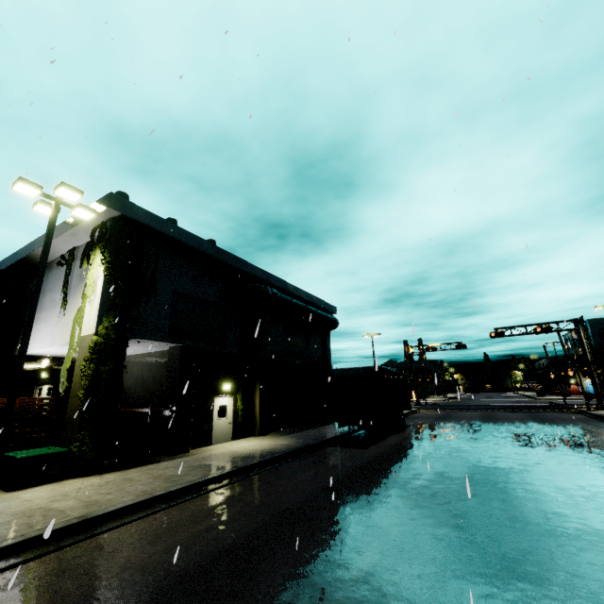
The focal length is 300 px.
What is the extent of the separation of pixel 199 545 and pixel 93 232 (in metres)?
12.9

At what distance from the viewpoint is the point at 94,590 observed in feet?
15.3

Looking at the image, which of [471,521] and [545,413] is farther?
[545,413]

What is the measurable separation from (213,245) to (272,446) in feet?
36.3

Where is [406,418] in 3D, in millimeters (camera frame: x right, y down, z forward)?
(10127, 11319, 29328)

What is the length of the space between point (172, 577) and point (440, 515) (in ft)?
18.7

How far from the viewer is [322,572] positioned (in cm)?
495

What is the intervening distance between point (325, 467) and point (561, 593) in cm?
822

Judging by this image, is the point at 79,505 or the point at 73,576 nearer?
the point at 73,576

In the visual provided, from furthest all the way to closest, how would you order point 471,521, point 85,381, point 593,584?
1. point 85,381
2. point 471,521
3. point 593,584

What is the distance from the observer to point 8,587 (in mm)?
2463

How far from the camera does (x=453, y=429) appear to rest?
20.6 meters

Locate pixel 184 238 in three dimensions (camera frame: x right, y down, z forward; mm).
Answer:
(-5918, -3209, 15211)

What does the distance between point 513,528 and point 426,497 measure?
2.25m

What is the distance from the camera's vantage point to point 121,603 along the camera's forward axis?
4.36 metres

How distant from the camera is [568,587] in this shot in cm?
438

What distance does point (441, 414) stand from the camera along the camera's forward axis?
1262 inches

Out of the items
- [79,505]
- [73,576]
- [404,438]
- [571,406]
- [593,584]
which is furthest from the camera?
[571,406]

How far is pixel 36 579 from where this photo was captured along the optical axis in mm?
4996

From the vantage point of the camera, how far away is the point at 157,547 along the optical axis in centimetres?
592

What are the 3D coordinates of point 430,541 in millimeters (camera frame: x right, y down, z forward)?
(2486, 4617, 5828)

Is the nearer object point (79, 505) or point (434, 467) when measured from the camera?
point (79, 505)

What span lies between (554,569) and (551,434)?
54.8 ft
